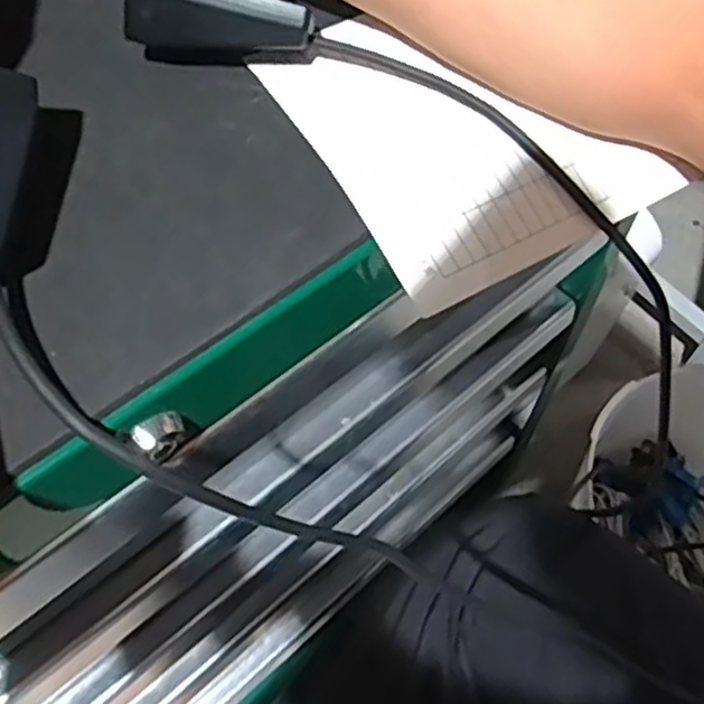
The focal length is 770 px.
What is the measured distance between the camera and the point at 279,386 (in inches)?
11.95

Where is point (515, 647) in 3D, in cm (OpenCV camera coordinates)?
(9.0, 15.6, 43.4)

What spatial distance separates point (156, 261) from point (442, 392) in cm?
29.1

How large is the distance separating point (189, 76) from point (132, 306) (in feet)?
0.37

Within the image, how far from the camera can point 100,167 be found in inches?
11.54

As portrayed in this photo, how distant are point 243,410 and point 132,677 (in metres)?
0.25

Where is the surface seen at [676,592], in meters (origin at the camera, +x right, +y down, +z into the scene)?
(0.193, 0.140, 0.461)

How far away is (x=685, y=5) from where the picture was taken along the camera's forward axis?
0.817 feet

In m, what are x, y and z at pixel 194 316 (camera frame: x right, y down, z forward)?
(-0.051, -0.013, 0.263)

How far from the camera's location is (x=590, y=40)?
26.1 cm

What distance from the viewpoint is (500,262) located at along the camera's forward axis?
0.28m

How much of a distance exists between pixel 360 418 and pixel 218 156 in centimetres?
16.9

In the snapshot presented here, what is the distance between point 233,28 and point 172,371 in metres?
0.14

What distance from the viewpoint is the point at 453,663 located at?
0.45m

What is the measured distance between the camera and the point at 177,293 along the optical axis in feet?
0.88

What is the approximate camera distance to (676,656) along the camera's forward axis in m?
0.42

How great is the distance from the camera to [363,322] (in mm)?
314

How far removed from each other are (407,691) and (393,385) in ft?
0.59
